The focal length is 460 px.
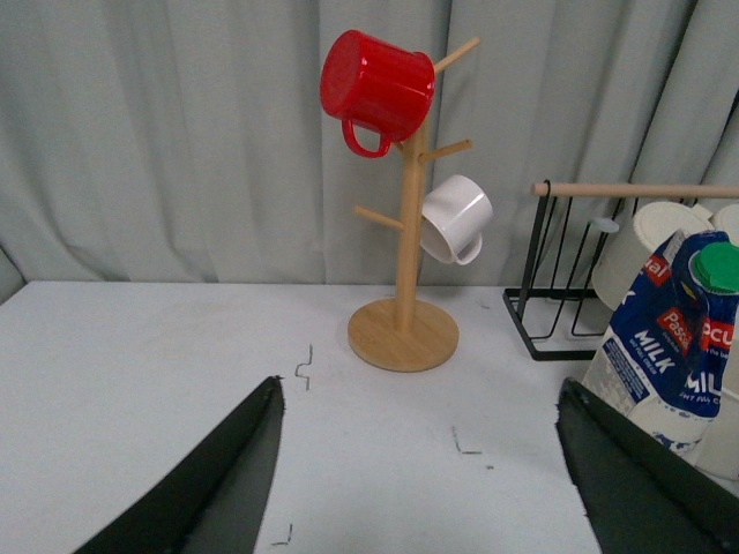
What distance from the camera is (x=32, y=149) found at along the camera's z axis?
1.664ft

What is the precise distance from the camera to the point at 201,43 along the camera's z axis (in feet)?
1.44

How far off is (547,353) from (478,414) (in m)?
0.12

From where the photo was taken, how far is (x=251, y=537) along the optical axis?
84mm

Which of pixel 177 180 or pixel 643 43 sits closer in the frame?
pixel 643 43

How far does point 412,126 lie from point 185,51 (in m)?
0.24

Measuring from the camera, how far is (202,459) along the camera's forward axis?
73mm

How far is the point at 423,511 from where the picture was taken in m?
0.35

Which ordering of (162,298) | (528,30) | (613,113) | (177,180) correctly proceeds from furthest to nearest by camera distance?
(162,298) > (177,180) > (613,113) > (528,30)

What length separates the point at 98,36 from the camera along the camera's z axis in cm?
43.3

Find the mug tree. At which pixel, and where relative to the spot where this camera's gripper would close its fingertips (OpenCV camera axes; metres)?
[404,278], offset (0.028, -0.027, 0.380)

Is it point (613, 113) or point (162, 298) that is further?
point (162, 298)

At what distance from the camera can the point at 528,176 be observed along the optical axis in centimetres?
53.9

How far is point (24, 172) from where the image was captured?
0.52 metres

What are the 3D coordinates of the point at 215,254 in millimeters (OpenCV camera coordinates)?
(-198, -38, 591)

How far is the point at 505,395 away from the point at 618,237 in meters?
0.19

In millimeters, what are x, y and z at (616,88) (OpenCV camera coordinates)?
(255, -203, 472)

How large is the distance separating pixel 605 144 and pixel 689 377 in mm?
313
